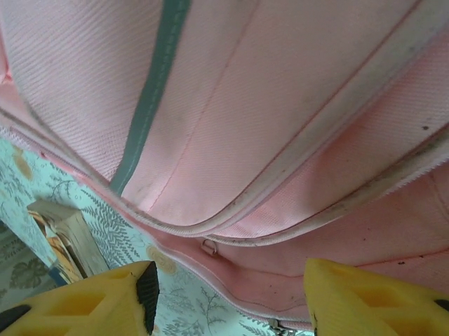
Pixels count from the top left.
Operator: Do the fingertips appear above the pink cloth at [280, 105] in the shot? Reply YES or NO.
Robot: NO
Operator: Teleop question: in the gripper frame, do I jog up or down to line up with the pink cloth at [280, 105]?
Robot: up
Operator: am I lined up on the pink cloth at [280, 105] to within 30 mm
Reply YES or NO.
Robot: NO
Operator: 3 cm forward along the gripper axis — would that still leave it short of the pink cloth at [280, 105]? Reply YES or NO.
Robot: NO
